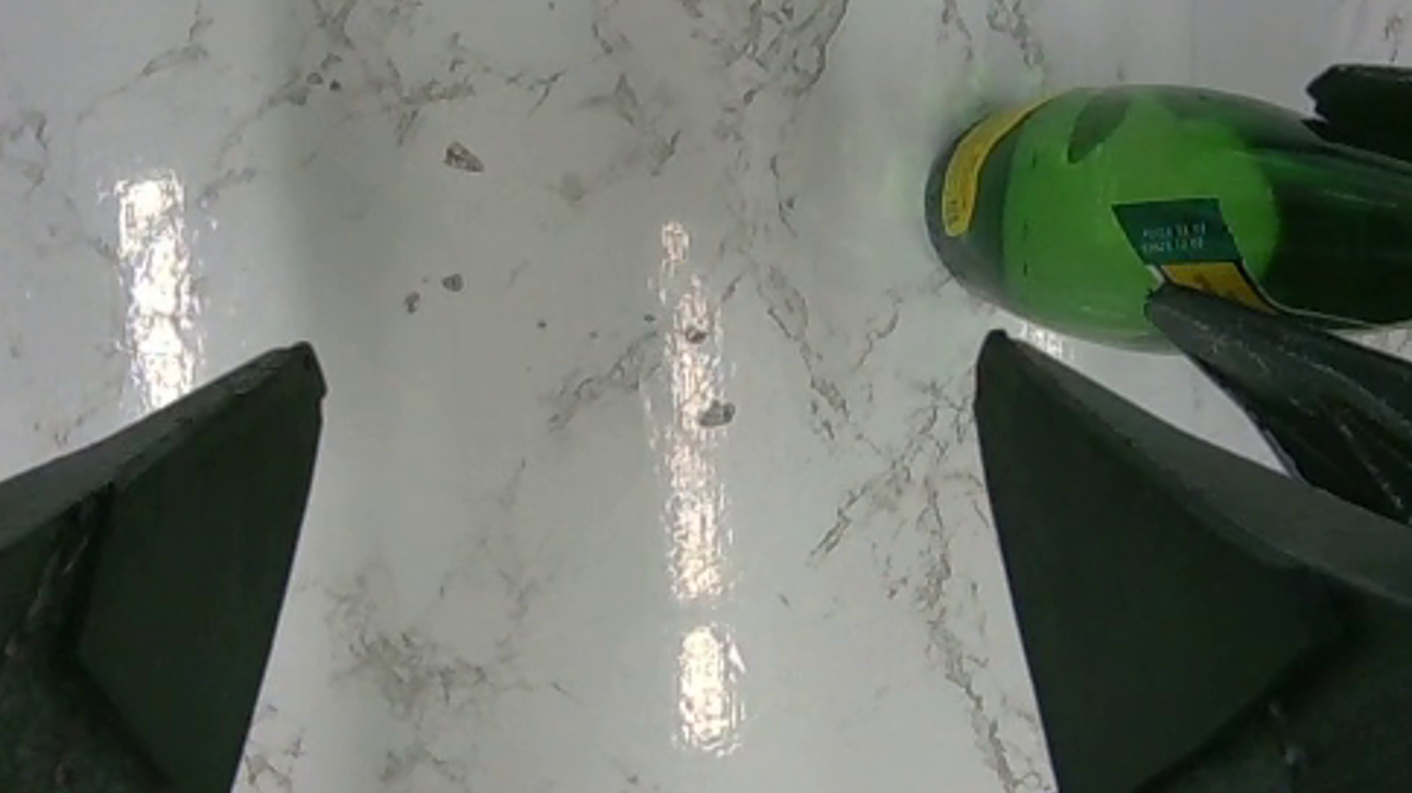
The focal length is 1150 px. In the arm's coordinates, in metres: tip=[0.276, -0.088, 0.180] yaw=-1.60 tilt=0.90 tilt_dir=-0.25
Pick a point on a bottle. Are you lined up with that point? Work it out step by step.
Bottle: at (1083, 196)
Spot straight below the gripper: (487, 290)
Error right in the picture ≈ 0.134 m
Error up in the picture ≈ 0.024 m
Picture right, in the arm's axes = (cos(yaw), sin(yaw)) = (cos(-1.60), sin(-1.60)) = (-0.029, -1.000)
Picture up, in the arm's axes = (-sin(yaw), cos(yaw)) = (1.000, -0.029)
Move = error right × picture right + error up × picture up = 0.134 × (-0.029, -1.000) + 0.024 × (1.000, -0.029) = (0.020, -0.135) m
New position = tip + move = (0.276, -0.088) + (0.020, -0.135) = (0.296, -0.223) m
Length of the move = √(0.020² + (-0.135)²) = 0.136 m
Lined up (within 0.02 m)? 0.136 ≥ 0.02, so no
